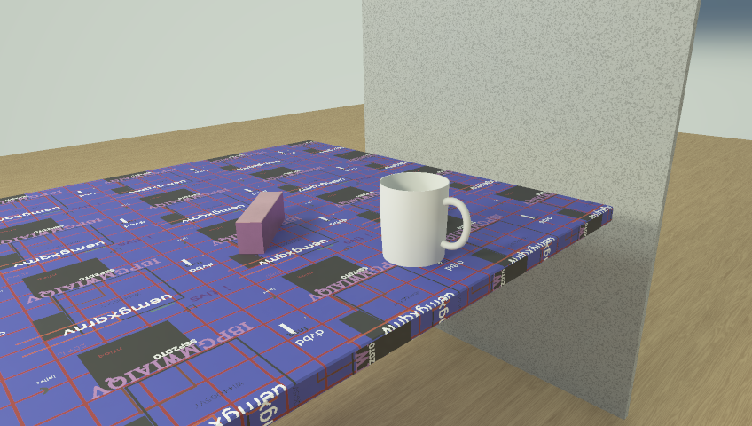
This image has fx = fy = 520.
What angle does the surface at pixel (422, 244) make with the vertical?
3 degrees

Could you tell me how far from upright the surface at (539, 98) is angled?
0 degrees

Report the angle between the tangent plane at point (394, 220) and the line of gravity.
2 degrees

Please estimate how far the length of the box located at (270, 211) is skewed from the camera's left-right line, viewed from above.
88 degrees

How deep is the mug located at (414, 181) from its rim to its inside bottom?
103mm

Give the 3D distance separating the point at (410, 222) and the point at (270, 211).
232mm

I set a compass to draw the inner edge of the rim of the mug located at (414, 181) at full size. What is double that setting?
93mm

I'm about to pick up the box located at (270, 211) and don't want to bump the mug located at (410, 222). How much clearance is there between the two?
169mm

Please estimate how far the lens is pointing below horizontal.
19 degrees

